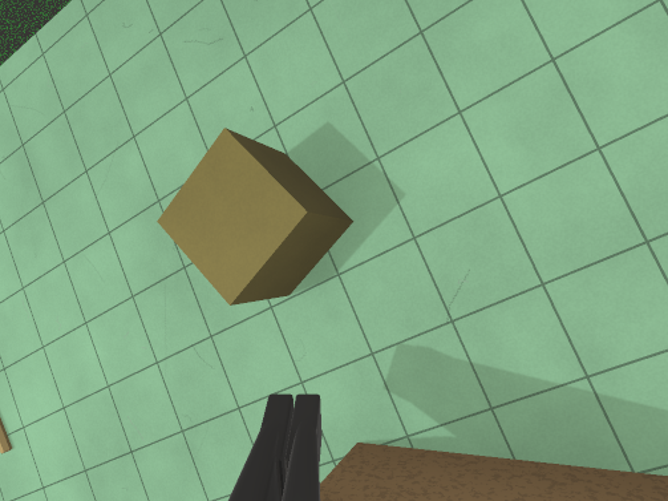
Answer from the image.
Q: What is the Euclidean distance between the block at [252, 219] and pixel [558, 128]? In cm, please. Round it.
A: 10cm
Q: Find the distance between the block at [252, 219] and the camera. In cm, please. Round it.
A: 14cm
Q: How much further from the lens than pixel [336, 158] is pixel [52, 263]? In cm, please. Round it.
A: 6cm
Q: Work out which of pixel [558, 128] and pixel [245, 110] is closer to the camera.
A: pixel [558, 128]
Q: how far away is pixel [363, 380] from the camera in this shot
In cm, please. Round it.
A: 17cm
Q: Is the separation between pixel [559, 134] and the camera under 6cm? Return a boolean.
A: false
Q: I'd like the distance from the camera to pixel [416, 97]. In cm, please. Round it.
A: 16cm
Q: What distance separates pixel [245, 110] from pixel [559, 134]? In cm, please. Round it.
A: 11cm
